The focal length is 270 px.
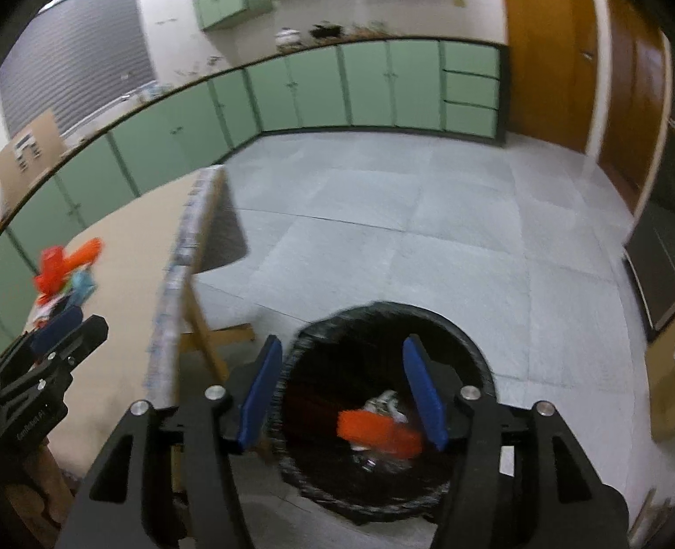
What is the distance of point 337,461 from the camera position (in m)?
0.386

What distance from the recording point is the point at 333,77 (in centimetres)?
162.7

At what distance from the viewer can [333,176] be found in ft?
4.658

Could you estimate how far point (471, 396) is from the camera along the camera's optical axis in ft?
0.234

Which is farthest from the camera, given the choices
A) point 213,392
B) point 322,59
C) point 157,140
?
point 322,59

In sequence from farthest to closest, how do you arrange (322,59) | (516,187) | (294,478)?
(322,59) → (516,187) → (294,478)

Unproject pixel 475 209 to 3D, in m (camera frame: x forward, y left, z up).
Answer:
(1.056, -0.608, 0.290)

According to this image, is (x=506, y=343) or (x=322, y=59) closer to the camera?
(x=506, y=343)

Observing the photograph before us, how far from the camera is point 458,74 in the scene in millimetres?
1259

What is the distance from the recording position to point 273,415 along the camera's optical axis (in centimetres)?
35.0

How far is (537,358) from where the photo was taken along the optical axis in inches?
22.74

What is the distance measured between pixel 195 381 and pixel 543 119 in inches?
111.48

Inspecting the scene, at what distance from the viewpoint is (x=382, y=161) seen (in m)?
1.477

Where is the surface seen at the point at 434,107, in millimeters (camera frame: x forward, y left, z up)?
(1518, -664, 1153)

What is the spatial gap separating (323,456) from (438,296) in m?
0.584

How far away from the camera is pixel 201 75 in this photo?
1798mm

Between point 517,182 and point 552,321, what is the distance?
0.904 m

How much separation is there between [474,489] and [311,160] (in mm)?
1801

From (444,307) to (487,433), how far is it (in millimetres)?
757

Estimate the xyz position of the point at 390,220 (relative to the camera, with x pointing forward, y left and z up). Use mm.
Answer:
(1077, -216, 220)

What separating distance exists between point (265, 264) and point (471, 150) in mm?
1466

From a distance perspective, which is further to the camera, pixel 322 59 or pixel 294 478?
pixel 322 59

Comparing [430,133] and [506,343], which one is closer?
[506,343]
